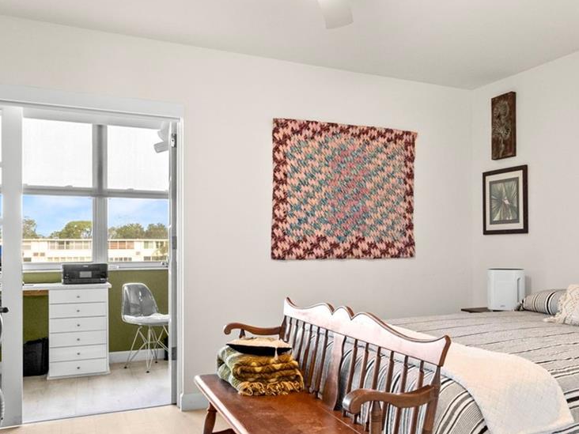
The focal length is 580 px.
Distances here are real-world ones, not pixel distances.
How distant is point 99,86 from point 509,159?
327cm

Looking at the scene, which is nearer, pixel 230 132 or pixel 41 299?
pixel 230 132

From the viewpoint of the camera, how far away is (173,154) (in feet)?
15.4

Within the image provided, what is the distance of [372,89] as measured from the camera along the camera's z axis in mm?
5065

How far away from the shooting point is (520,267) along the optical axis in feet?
15.4

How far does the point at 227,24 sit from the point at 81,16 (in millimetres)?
917

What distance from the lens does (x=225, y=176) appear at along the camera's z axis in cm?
458

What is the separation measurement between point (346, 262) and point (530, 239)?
1555 millimetres

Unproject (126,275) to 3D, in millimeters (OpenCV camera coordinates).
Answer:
(-1667, 630, 6465)

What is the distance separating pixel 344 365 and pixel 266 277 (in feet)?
7.01

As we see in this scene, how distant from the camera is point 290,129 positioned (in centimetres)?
475

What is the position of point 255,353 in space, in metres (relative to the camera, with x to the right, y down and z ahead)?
(-0.15, 0.67, 2.86)

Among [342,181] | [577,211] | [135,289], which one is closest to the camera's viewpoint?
[577,211]

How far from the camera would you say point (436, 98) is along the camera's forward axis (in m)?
5.29

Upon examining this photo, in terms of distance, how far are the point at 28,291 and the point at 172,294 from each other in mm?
1759

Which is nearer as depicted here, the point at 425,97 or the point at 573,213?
the point at 573,213

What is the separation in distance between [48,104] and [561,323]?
3.63 meters

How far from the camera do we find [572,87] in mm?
4226

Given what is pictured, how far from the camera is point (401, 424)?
6.87 feet

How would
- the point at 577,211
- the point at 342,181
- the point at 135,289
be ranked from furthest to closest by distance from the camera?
the point at 135,289 → the point at 342,181 → the point at 577,211

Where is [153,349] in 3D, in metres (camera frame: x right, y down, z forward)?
(-1.39, 1.42, 6.40)

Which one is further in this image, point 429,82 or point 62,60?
point 429,82

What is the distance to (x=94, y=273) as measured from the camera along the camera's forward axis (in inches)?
230
